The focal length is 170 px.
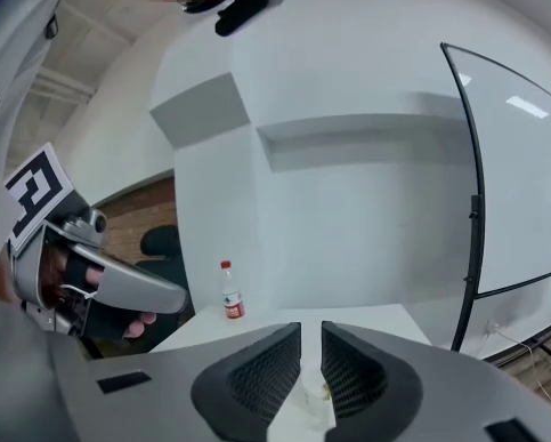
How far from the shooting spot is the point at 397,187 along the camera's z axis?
2.017 feet

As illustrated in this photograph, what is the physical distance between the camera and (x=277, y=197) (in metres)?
0.77

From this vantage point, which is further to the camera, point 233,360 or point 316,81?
point 316,81

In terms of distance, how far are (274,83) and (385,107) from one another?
0.43 meters

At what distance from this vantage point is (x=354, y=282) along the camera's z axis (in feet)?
2.25

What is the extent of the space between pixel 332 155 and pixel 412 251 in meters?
0.56

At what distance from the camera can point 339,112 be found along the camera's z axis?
54.4cm

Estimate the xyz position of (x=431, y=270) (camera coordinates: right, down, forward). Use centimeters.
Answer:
(70.6, 21.8, 56.9)

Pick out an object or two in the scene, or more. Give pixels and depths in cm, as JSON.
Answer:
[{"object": "cup", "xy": [315, 394], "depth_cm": 19.5}]

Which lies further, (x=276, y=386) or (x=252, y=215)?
(x=252, y=215)

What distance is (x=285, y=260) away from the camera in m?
0.78

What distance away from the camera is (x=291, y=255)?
0.77 metres

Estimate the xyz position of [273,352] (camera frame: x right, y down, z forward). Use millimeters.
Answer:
(-3, 65, 73)

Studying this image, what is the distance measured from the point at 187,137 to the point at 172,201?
17.51 inches

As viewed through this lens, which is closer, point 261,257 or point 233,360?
point 233,360

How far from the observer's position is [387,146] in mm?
620

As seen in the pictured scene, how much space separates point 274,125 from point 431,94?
644 mm

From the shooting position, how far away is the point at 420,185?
58.1 cm
